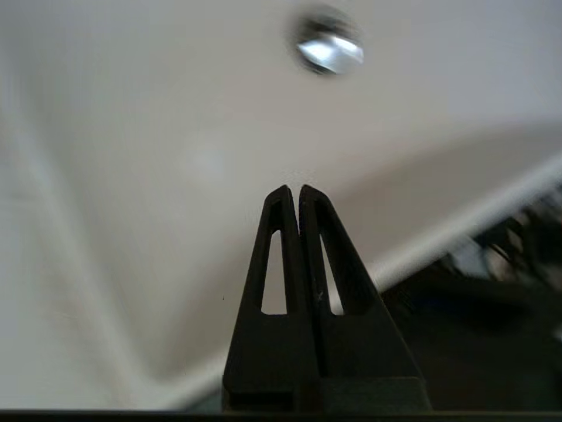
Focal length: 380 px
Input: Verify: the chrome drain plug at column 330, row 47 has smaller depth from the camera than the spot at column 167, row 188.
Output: no
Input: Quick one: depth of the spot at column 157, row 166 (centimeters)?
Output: 30.7 cm
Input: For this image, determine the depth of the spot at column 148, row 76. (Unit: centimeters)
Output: 30.8 cm
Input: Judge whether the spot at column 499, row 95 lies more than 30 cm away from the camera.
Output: yes
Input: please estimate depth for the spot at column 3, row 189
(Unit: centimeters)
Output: 24.3 cm
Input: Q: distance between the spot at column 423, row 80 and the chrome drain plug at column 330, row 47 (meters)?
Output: 0.125 m
